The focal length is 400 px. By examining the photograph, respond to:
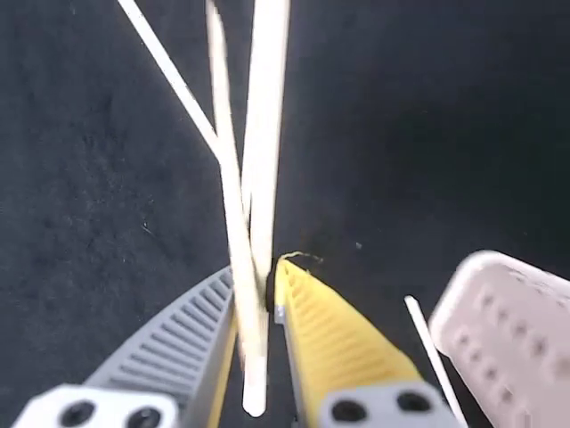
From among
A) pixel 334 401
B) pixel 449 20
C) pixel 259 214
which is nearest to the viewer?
pixel 334 401

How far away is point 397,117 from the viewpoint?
22.0 centimetres

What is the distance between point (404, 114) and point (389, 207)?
0.171ft

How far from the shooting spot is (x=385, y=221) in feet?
0.776

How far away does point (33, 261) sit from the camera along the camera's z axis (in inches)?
9.70

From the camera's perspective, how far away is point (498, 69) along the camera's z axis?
0.699 feet

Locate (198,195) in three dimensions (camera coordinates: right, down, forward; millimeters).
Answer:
(-45, -7, 234)

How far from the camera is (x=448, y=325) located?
24.5 centimetres

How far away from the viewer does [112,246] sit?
0.243 metres

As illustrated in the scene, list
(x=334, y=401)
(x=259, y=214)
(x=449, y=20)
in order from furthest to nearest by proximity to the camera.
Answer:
(x=449, y=20)
(x=259, y=214)
(x=334, y=401)

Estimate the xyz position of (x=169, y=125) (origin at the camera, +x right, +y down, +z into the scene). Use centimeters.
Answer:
(-5.8, -4.6, 22.3)

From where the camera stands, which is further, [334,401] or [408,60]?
[408,60]

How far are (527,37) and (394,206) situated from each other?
0.109 m

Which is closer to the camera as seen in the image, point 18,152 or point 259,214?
point 259,214

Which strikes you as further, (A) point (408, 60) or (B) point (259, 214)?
(A) point (408, 60)

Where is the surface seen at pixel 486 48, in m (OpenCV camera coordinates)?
(0.109, -0.083, 0.210)

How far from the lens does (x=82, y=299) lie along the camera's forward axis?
0.830 feet

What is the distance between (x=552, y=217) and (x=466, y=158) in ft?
0.211

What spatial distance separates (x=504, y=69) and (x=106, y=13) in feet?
0.683

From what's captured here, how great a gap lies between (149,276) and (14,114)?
0.383 ft

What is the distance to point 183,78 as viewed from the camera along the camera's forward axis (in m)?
0.215

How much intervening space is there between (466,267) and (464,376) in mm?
62

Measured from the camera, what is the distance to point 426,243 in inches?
9.45
